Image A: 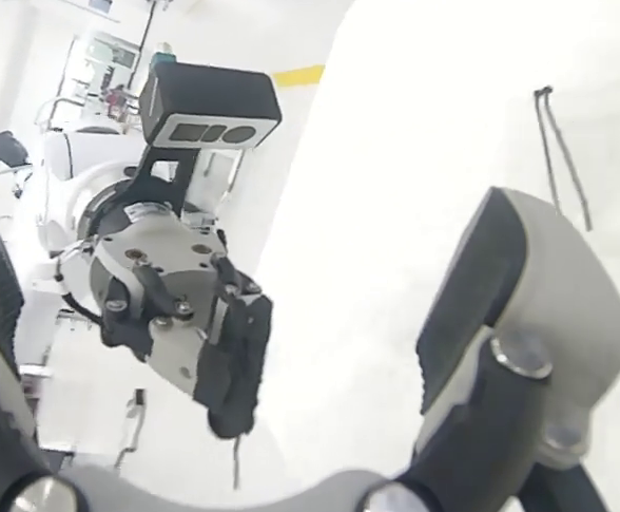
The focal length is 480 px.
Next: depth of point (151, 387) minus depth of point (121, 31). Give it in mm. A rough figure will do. -2576 mm
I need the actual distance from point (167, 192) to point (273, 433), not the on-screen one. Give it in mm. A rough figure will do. 392 mm
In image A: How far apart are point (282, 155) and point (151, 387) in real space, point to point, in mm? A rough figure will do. 2044 mm
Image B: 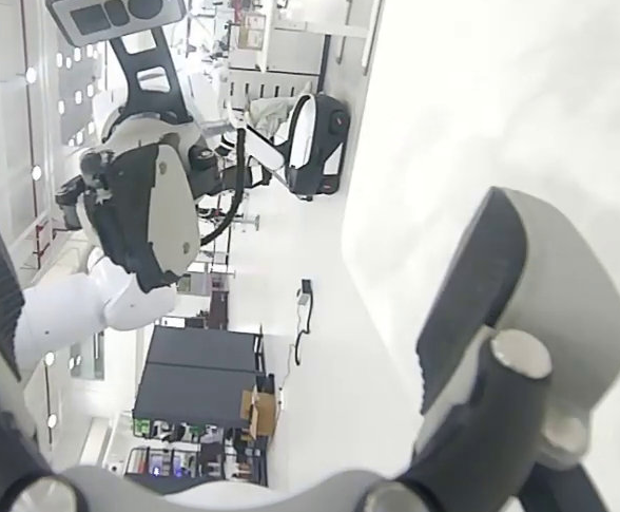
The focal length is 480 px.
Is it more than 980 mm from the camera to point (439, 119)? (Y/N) N
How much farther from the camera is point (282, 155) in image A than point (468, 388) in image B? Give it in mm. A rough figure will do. 2412 mm
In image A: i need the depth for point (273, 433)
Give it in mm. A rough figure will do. 593 mm
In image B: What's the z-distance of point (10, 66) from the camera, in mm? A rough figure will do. 5709 mm
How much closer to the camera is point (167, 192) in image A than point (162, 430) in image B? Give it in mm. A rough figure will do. 4837 mm
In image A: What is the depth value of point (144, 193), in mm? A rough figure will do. 287 mm
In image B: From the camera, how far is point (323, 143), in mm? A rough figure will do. 3058 mm
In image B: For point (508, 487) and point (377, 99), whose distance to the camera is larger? Point (377, 99)
